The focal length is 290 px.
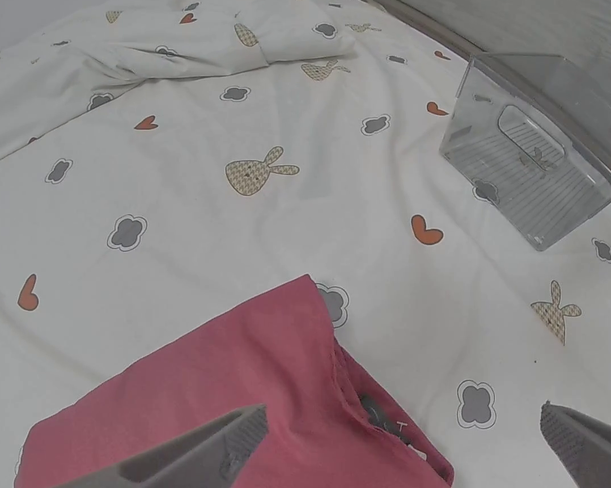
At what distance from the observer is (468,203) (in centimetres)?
33.7

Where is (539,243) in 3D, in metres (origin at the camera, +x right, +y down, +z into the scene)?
(0.291, -0.005, 0.293)

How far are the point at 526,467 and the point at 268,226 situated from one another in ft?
1.157

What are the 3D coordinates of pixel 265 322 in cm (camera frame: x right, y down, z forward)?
(-2.9, 5.4, 20.5)

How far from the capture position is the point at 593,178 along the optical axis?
0.194 meters

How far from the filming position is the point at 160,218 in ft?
1.074

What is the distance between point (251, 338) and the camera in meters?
0.199

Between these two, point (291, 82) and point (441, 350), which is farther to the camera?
point (291, 82)

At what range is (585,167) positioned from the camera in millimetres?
198

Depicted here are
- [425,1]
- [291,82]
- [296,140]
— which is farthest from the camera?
[425,1]

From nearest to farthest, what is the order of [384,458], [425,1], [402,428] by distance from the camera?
[384,458] → [402,428] → [425,1]

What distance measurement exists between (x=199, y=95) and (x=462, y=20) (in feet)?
2.132

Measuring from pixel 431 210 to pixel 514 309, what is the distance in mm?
149

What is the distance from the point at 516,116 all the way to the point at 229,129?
35.9 centimetres

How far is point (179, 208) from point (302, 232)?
0.143 m

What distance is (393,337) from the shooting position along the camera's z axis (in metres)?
0.250

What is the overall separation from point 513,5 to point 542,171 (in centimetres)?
52.9

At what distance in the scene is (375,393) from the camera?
0.681ft

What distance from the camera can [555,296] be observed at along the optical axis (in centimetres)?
26.1

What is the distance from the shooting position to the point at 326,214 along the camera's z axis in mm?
325

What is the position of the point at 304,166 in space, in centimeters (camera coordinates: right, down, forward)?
(-0.3, -9.5, 36.4)

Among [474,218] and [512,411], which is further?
[474,218]
